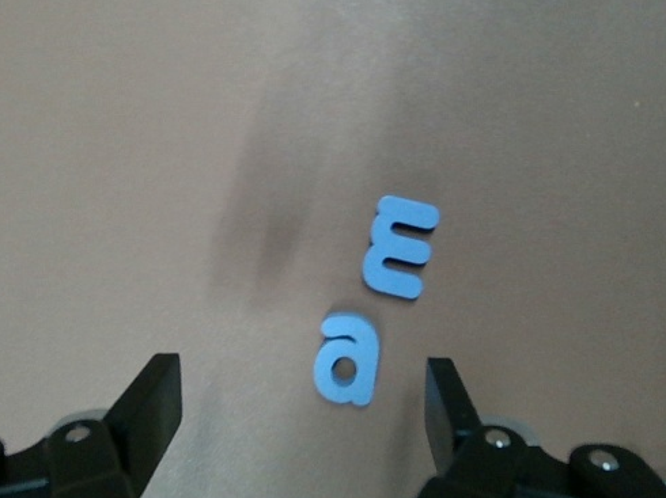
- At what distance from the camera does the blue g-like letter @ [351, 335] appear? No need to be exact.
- ~20cm.
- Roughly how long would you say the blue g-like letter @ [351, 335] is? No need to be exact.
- ~3cm.
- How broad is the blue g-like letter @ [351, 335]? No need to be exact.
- ~2cm.
